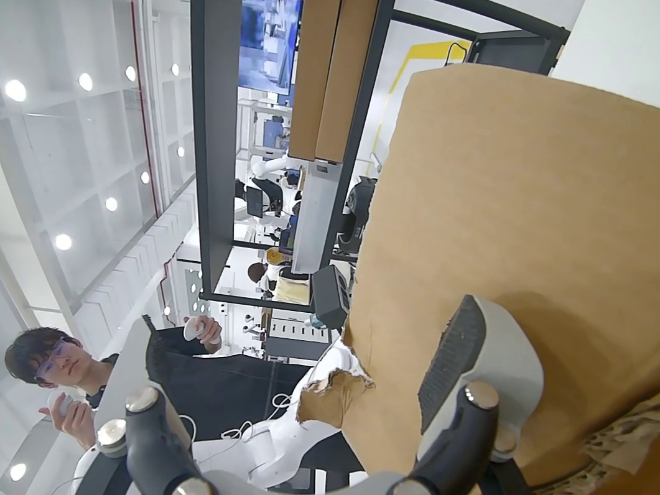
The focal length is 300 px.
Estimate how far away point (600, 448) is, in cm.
8.8
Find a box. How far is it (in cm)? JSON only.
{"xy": [321, 0], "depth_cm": 48.8}
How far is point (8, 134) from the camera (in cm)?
288.1
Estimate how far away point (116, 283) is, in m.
4.02
